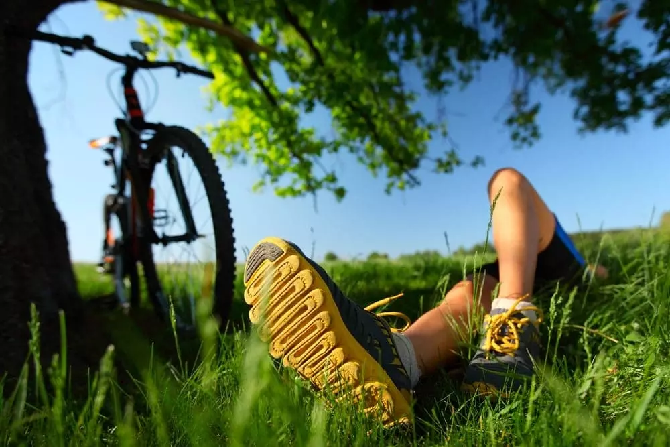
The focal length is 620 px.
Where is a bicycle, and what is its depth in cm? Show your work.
Position in the image: (142, 194)
Edges: (92, 37), (190, 327)
Size in pixels = √((190 − 92)² + (327 − 37)²) = 306 px
Physical size ≈ 82.5 cm
Depth = focal length × physical size / size in pixels = 620 × 82.5 / 306 = 167.2 cm
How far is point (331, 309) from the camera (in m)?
0.896
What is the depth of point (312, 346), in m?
0.899
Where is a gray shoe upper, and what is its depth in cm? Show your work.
Position in the image: (505, 352)
Edges: (484, 382), (525, 316)
Size in pixels = √((525 − 484)² + (382 − 316)²) = 78 px
Physical size ≈ 13.1 cm
Depth = focal length × physical size / size in pixels = 620 × 13.1 / 78 = 104.1 cm
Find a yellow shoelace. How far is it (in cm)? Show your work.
Position in the image: (512, 327)
Edges: (484, 351), (534, 305)
Size in pixels = √((534 − 484)² + (351 − 305)²) = 68 px
Physical size ≈ 11.6 cm
Depth = focal length × physical size / size in pixels = 620 × 11.6 / 68 = 105.8 cm
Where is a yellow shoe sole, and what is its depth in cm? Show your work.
Position in the image: (314, 331)
Edges: (250, 252), (394, 423)
Size in pixels = √((394 − 250)² + (423 − 252)²) = 224 px
Physical size ≈ 32.4 cm
Depth = focal length × physical size / size in pixels = 620 × 32.4 / 224 = 89.7 cm
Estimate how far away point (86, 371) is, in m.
1.230
